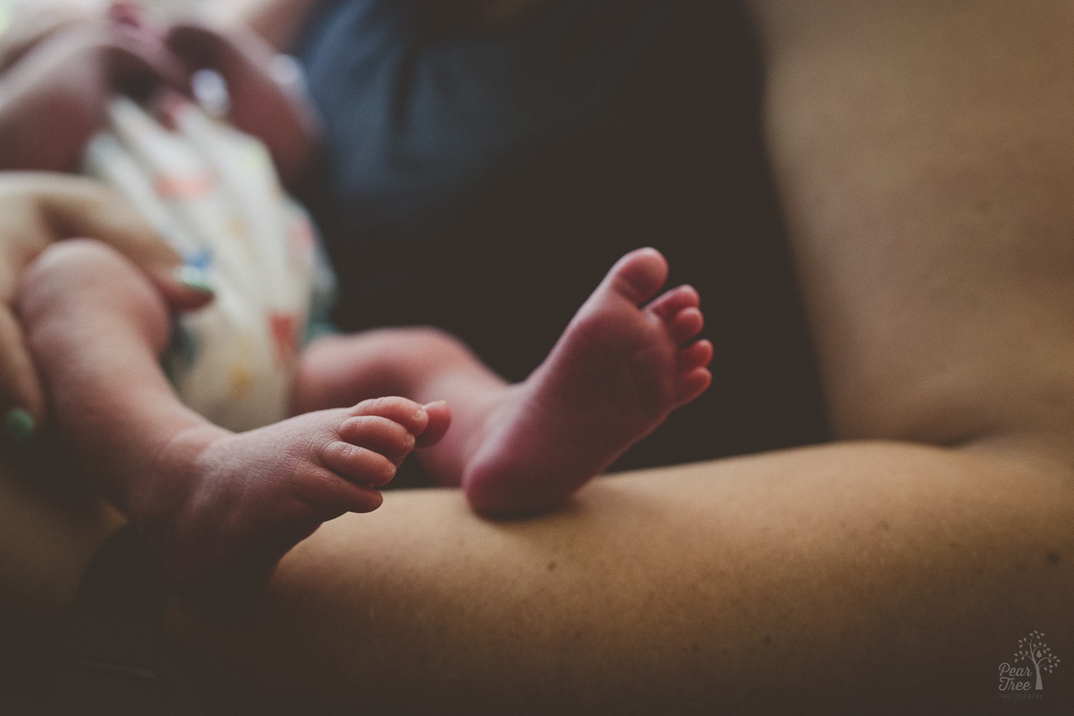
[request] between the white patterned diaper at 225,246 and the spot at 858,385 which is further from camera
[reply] The white patterned diaper at 225,246
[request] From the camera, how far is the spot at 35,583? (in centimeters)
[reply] Roughly 15.3 centimeters
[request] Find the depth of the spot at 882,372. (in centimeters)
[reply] Roughly 18.1 centimeters
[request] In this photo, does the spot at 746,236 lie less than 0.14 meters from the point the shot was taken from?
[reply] Nope
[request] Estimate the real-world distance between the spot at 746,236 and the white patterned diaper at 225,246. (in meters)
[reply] Roughly 0.162 meters
